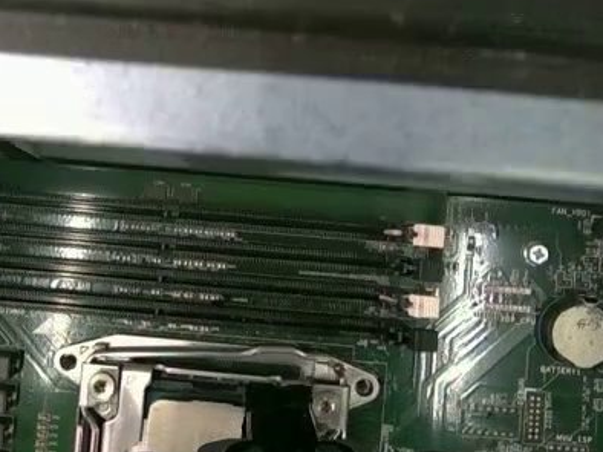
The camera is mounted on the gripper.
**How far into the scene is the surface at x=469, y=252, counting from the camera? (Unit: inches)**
Close to 8.0 inches.

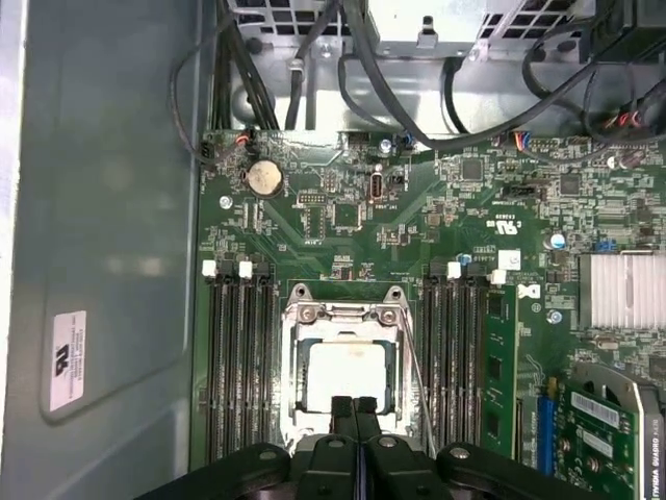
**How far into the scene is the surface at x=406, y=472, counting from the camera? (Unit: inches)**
Close to 3.7 inches.

